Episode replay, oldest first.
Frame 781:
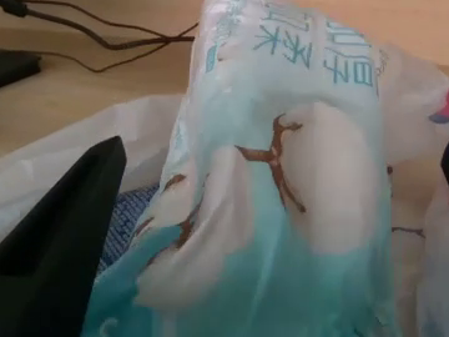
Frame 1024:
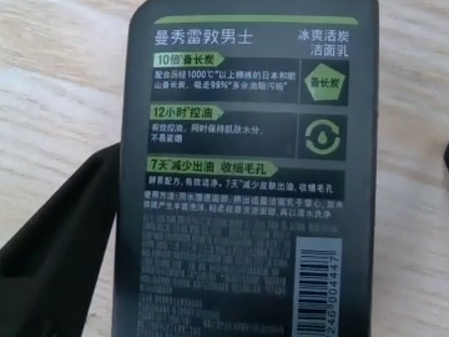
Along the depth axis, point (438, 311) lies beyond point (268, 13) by 2.8 centimeters.
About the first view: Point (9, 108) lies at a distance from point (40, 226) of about 43.4 centimeters.
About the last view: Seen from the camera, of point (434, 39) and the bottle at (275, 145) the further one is point (434, 39).
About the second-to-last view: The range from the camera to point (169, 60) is 51.6 centimeters.
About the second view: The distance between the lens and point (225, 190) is 9.7 centimeters.
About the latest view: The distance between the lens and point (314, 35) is 9.6 centimeters.
